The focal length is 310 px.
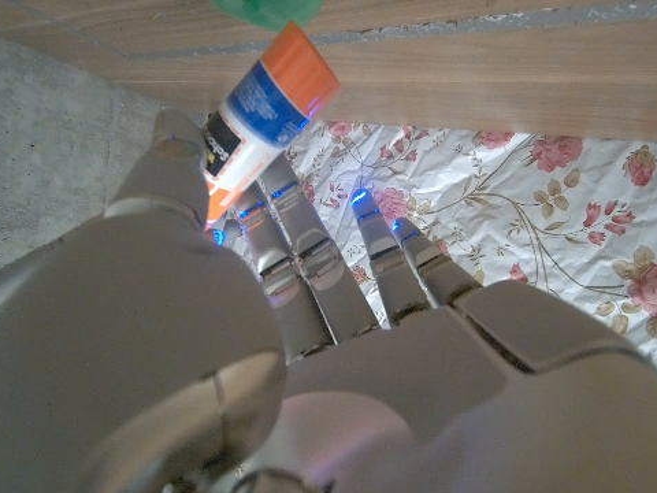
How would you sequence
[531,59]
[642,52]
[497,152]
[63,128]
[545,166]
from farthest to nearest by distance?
[63,128] → [497,152] → [545,166] → [531,59] → [642,52]

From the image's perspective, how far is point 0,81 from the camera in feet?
1.89

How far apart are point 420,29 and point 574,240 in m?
0.33

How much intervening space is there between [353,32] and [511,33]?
0.14m

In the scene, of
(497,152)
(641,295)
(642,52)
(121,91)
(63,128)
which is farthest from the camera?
(121,91)

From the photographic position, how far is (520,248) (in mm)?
428

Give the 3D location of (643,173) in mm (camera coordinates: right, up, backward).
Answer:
(407, 87, -361)

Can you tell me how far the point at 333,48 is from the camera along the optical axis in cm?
33.1

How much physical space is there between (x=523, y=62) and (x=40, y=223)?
2.657 feet

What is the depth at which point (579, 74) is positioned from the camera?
0.27 metres

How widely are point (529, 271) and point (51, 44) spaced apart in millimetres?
814

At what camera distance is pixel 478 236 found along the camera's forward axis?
1.531ft

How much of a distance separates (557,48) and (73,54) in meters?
0.71

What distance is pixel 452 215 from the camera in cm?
49.8

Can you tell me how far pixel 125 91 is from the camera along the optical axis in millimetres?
721

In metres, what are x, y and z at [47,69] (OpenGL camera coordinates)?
(-0.509, 0.297, -0.618)

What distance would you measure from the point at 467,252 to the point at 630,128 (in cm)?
23.9

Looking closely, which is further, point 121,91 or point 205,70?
point 121,91

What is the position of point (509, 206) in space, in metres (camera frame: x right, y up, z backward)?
(0.276, 0.056, -0.442)

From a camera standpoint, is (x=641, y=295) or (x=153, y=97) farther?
(x=153, y=97)

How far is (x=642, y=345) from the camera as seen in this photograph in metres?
0.35

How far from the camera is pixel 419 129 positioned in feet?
1.73

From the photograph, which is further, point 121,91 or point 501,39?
point 121,91
